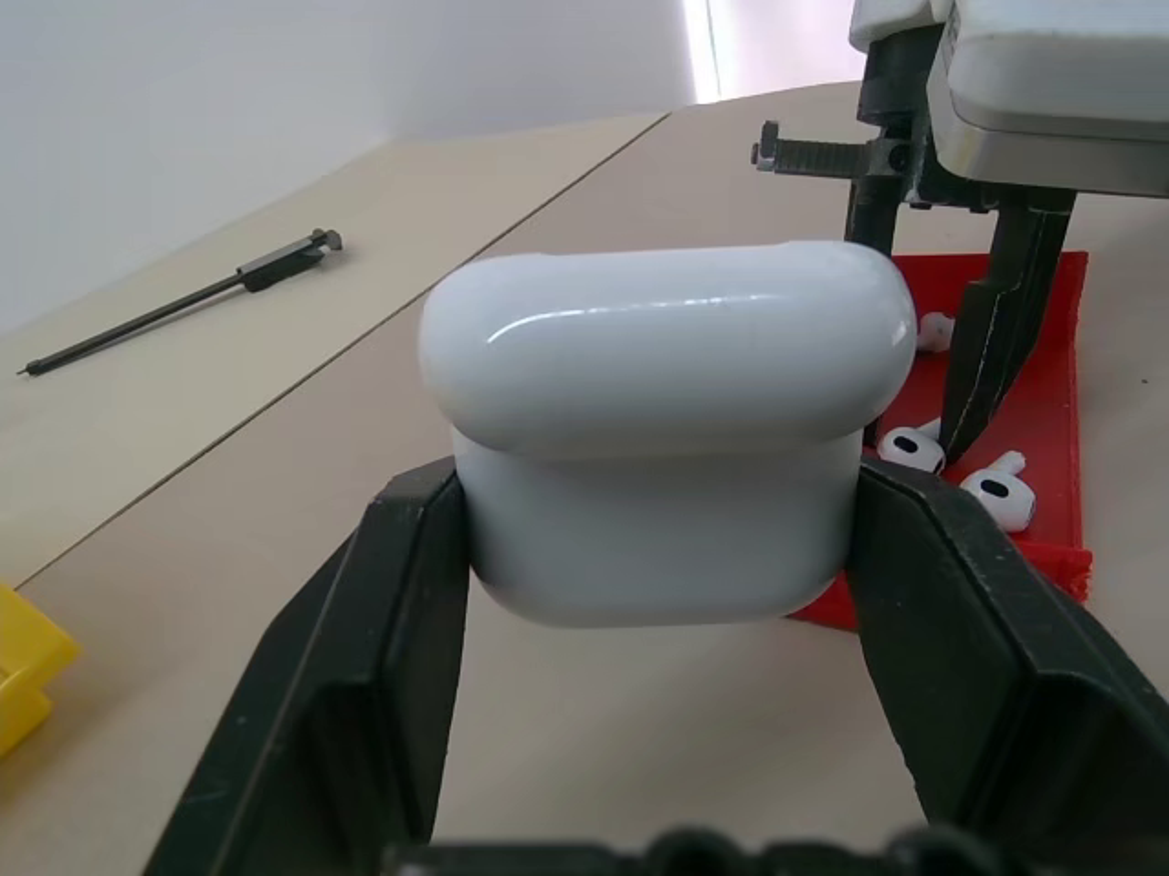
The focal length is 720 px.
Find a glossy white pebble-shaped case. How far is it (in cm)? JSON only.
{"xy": [660, 411], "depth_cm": 7.3}
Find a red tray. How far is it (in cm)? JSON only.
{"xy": [1056, 548], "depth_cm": 13.8}
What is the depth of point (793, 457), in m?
0.08
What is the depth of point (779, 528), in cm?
8.7
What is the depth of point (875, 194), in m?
0.20
